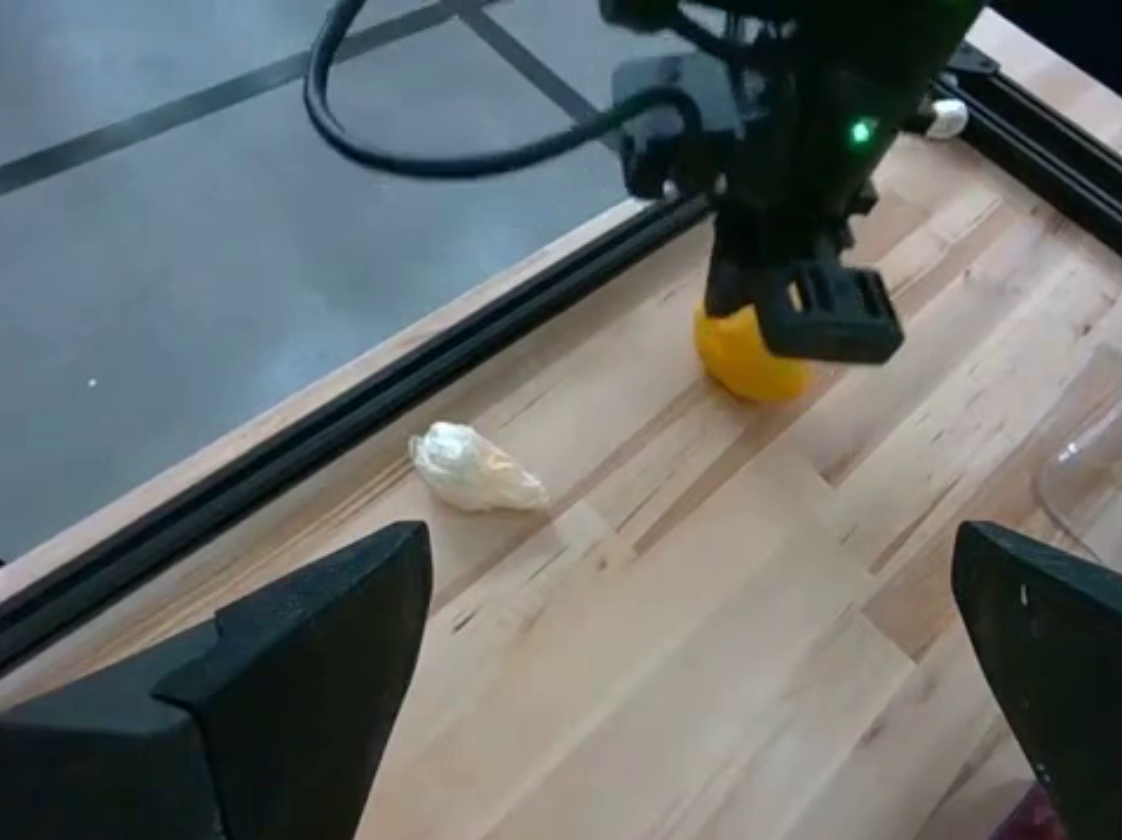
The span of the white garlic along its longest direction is 6.1 centimeters.
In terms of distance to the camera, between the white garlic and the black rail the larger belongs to the black rail.
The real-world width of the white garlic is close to 3.6 centimeters.
